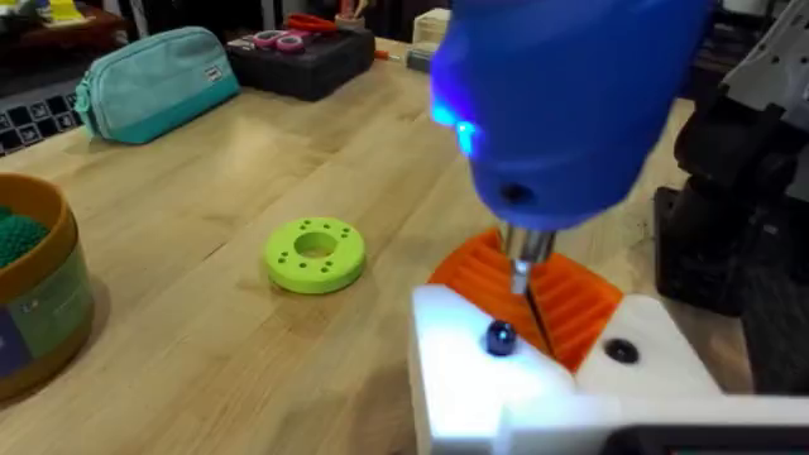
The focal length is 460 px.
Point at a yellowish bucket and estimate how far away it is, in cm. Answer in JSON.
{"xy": [37, 303], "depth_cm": 27.8}
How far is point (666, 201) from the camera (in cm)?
53.1
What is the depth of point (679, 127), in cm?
76.5
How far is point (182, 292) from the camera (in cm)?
38.3
